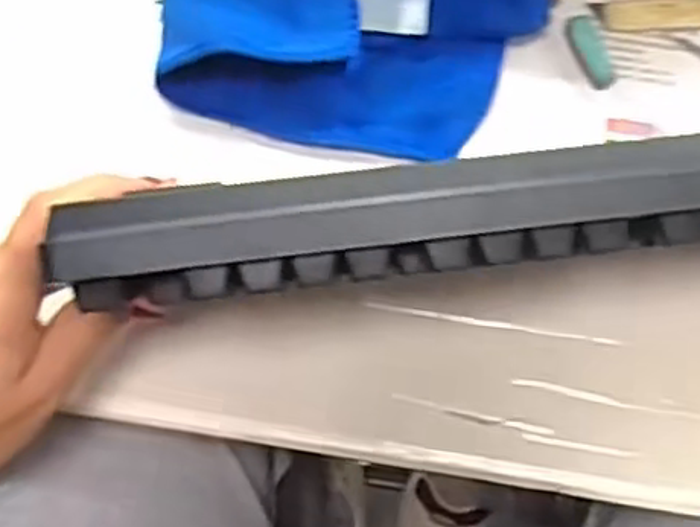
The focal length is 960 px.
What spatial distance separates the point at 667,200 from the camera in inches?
13.12

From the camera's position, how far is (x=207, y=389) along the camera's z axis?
1.467 feet

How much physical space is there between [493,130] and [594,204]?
16.0 centimetres

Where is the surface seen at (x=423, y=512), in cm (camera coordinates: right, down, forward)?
(6.6, 21.8, 85.4)

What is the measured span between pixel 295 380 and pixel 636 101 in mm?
224

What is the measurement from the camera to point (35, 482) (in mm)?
479

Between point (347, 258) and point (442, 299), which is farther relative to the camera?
point (442, 299)

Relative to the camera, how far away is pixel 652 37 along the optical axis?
50.0 centimetres

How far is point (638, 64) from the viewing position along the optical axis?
49.4cm

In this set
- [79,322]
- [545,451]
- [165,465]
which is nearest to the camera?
[79,322]

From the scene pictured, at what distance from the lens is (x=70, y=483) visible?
1.569ft

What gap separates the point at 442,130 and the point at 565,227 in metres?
0.160

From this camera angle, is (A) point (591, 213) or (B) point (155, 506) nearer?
(A) point (591, 213)

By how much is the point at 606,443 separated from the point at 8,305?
0.262m

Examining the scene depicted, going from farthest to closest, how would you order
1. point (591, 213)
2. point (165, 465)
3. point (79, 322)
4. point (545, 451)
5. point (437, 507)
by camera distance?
point (437, 507) → point (165, 465) → point (545, 451) → point (79, 322) → point (591, 213)

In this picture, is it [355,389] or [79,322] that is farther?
[355,389]

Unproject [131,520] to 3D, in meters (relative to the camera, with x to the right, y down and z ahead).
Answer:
(-0.104, 0.122, 0.478)

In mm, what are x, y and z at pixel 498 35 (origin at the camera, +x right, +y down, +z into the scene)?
(78, -119, 493)

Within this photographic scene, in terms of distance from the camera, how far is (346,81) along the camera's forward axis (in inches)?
18.62

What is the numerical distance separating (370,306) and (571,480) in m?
0.121

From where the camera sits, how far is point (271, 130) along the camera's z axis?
494 millimetres

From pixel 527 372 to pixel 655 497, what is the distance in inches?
3.11

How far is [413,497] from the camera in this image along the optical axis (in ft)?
2.845
